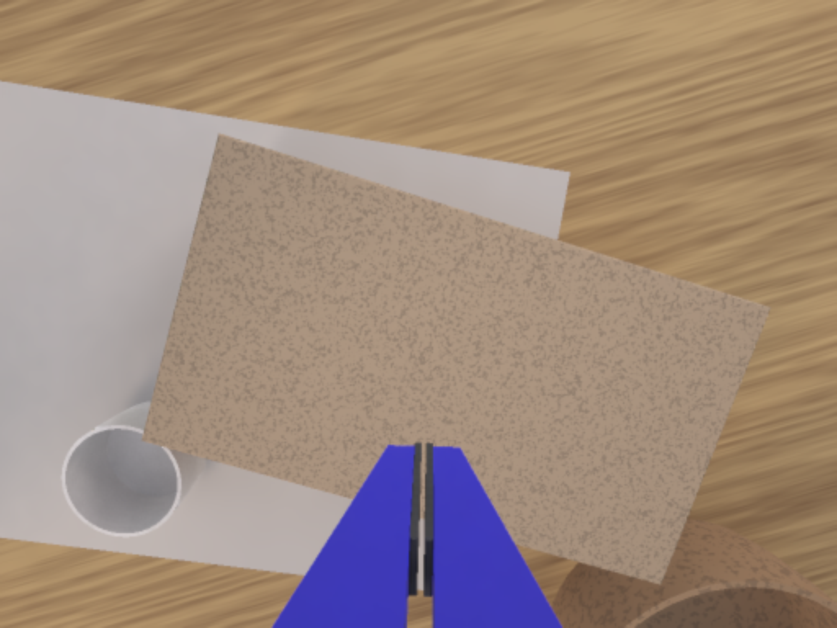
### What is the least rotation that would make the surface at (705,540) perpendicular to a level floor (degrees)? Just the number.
5

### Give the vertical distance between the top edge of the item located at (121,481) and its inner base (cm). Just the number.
4

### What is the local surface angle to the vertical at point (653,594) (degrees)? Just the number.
0

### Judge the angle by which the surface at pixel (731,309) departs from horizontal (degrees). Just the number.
0

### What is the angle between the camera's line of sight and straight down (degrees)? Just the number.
9

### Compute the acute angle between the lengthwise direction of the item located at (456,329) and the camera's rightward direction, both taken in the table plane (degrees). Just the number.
17

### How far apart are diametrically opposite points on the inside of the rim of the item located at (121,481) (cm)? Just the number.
5

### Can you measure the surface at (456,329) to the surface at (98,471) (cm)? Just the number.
20

